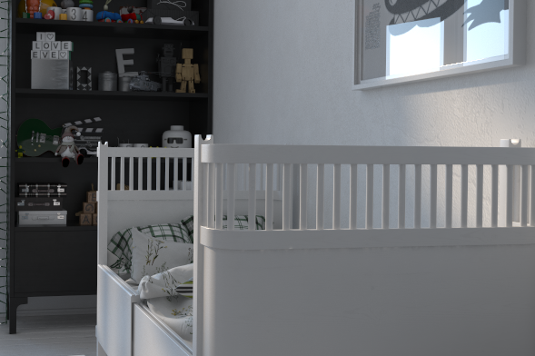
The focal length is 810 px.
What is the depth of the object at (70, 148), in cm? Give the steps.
Edges: (67, 123), (77, 164)
Real size: about 18.2 cm
Apparent size = sqrt((77 - 67)^2 + (164 - 123)^2) = 42 px
Distance from the camera = focal length * real size / apparent size = 810 * 18.2 / 42 = 351.0 cm
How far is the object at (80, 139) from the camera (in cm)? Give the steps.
Edges: (61, 137), (101, 137)
Real size: about 18.8 cm
Apparent size = 101 - 61 = 40 px
Distance from the camera = focal length * real size / apparent size = 810 * 18.8 / 40 = 380.7 cm
